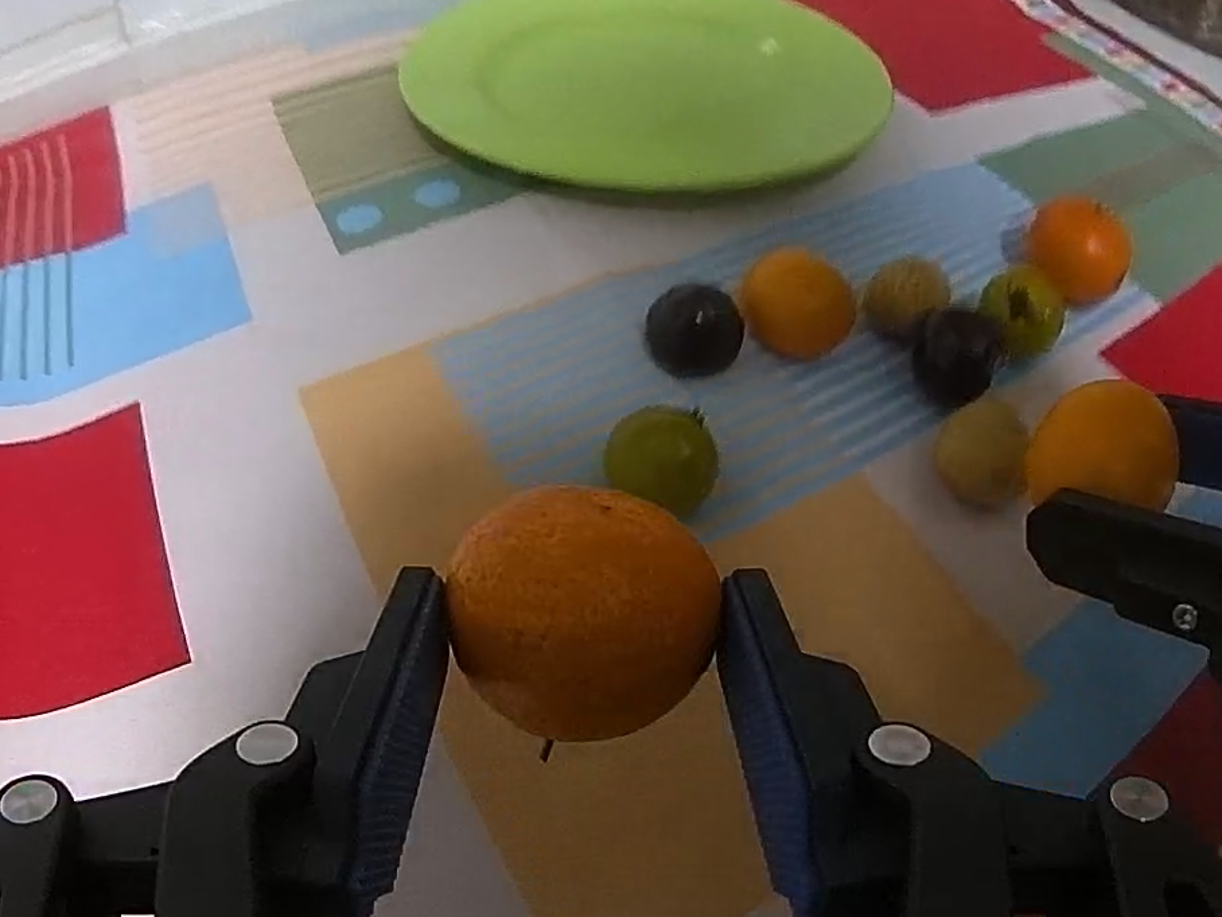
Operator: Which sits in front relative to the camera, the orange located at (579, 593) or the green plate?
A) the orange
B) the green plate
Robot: A
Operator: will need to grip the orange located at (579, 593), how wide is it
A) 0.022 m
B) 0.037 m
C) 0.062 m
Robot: B
